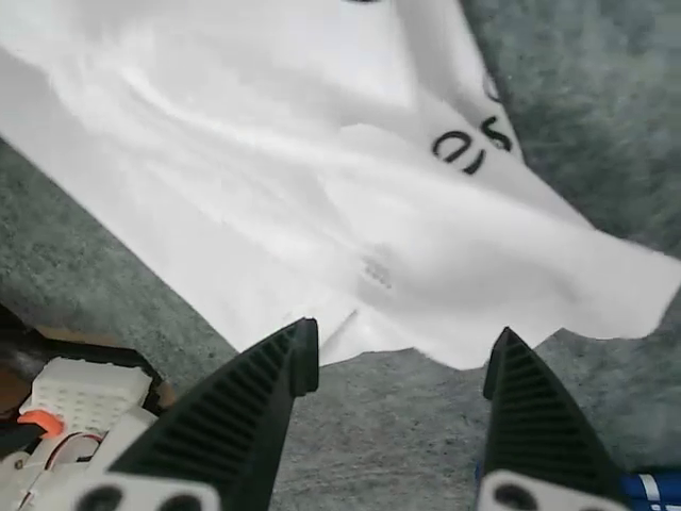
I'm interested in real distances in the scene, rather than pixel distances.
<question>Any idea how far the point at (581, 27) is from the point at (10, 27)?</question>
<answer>16.0 cm.</answer>
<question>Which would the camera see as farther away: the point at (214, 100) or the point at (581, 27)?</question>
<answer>The point at (214, 100).</answer>
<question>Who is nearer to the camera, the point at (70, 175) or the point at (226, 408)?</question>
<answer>The point at (226, 408).</answer>
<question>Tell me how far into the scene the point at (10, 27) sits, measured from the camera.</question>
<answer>14.3 cm.</answer>
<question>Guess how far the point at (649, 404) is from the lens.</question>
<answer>18.4 cm.</answer>
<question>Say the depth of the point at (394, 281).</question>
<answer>17.1 cm.</answer>
